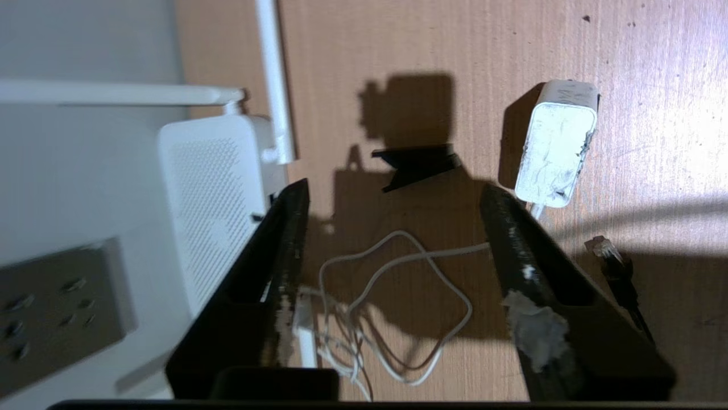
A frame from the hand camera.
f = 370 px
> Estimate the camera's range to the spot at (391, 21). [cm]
Looks like 27.1 centimetres.
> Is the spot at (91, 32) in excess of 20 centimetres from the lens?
Yes
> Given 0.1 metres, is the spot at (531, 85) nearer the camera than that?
No
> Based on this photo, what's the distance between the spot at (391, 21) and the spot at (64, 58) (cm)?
26.6 centimetres
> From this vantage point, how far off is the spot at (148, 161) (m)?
I'd say 0.346 metres.
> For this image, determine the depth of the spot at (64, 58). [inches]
I'd estimate 11.7 inches.
